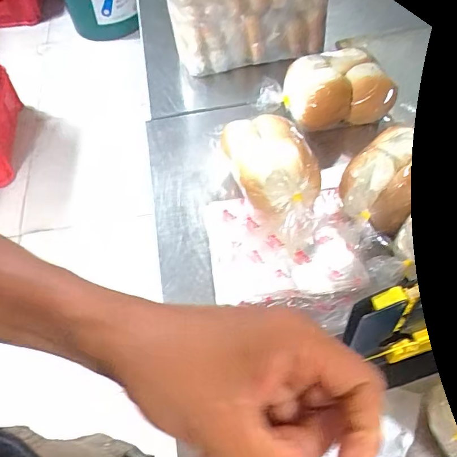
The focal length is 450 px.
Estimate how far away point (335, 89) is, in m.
0.63
